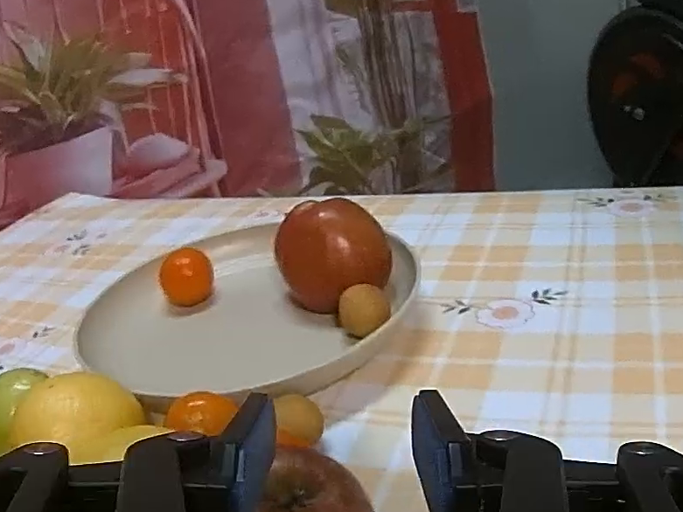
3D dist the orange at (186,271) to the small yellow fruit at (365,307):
127mm
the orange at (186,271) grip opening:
34mm
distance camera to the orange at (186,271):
394mm
